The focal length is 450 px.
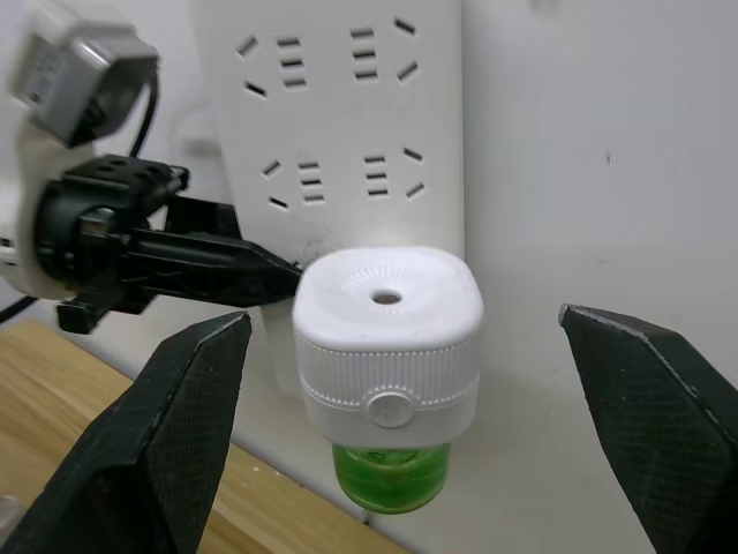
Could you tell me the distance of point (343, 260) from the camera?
0.469 ft

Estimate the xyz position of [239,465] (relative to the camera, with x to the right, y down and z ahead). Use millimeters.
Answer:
(-114, 165, 389)

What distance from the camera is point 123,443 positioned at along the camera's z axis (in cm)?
5.8

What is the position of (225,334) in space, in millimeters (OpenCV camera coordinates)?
(-28, 11, 88)

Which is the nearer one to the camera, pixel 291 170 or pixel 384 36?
pixel 384 36

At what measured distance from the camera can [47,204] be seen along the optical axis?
6.25 inches

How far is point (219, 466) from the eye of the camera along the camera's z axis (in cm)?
8.1

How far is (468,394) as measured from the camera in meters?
0.115

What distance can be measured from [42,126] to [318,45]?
3.63 inches

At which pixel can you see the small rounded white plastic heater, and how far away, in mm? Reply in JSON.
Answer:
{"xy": [389, 335], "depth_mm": 105}

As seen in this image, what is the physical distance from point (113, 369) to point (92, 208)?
393 millimetres

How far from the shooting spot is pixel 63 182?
159 mm

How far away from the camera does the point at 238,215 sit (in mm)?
167

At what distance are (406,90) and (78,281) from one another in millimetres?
134

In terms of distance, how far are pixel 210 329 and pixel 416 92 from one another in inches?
3.71

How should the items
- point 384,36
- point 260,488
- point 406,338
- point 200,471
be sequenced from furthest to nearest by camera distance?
1. point 260,488
2. point 384,36
3. point 406,338
4. point 200,471

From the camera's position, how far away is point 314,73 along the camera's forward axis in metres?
0.136

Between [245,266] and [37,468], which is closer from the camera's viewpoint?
[245,266]
